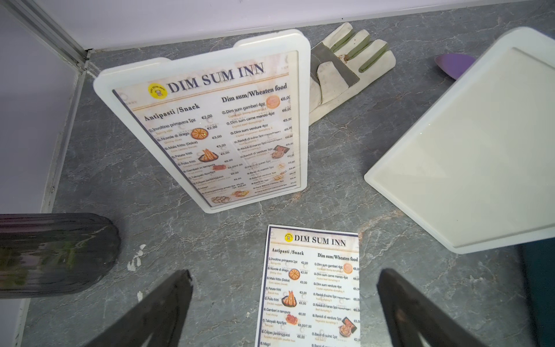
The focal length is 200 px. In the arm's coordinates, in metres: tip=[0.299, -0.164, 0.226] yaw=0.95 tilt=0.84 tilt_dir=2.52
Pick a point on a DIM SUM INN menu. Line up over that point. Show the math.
DIM SUM INN menu: pixel (309, 312)
Where the gripper would land: (280, 261)
Gap right in the image ≈ 0.041 m
Gap up in the image ≈ -0.062 m
Image right, in the arm's axes = (cos(yaw), sin(yaw)) = (cos(0.95), sin(0.95)) = (0.582, 0.813)
Image up, in the arm's axes = (-sin(yaw), cos(yaw)) = (-0.813, 0.582)
Move = gap right × image right + gap up × image up = 0.041 × (0.582, 0.813) + (-0.062) × (-0.813, 0.582) = (0.074, -0.003) m
Goal = tip + move = (0.299, -0.164) + (0.074, -0.003) = (0.373, -0.167) m
Distance to move = √(0.074² + (-0.003)²) = 0.074 m
Lined up before the move (within 0.02 m)? 0.074 ≥ 0.02, so no
